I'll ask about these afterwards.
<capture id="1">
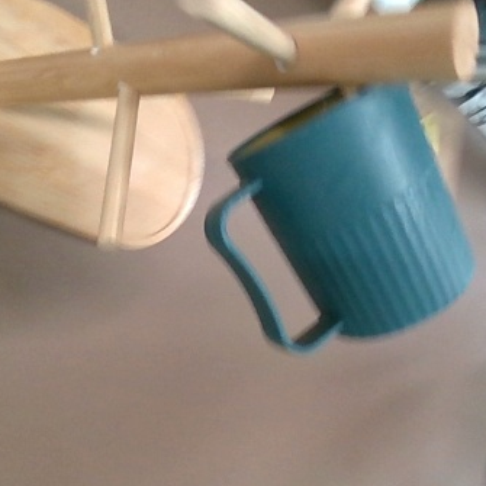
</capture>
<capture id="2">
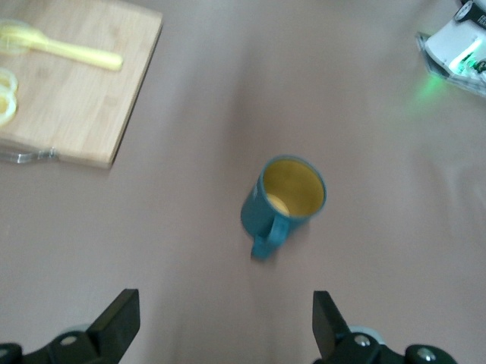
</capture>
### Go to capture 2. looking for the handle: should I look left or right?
left

